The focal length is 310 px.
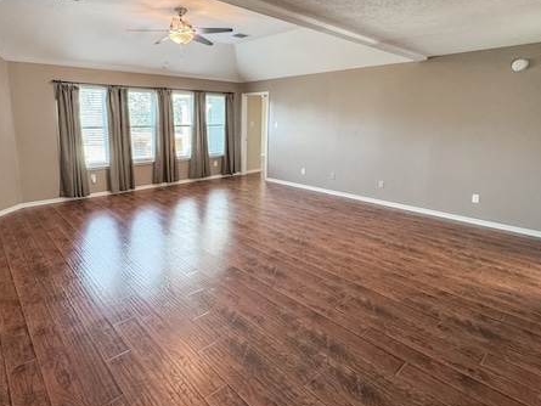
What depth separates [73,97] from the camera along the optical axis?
15.4ft

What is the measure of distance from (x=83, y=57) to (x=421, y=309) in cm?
566

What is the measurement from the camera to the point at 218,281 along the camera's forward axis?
283 cm

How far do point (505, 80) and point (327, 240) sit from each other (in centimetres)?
314

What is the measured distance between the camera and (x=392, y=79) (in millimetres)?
5231

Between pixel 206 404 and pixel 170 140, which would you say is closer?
pixel 206 404

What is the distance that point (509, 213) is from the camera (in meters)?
4.66

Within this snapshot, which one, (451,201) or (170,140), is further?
(170,140)

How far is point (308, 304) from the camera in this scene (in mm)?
2604

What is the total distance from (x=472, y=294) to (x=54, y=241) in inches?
169

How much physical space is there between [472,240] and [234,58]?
5.21 m

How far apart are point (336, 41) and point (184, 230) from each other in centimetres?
384

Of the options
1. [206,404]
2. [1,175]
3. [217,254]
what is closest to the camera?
[206,404]

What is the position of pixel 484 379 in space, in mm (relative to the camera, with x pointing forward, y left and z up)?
(2056, -1173, -974)

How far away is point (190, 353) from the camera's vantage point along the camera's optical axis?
6.52 ft

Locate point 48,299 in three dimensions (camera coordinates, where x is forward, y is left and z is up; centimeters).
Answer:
(235, 181, -77)

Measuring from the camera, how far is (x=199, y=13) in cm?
364

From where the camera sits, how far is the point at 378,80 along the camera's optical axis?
5373 mm

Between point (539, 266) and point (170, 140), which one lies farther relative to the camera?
point (170, 140)

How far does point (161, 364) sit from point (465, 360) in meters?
1.85

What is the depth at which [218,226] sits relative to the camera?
4.21 metres

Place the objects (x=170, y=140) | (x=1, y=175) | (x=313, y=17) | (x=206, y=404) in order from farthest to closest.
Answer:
(x=170, y=140) > (x=1, y=175) > (x=313, y=17) > (x=206, y=404)

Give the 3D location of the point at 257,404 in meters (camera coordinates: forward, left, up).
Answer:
(1.71, 0.09, -1.02)
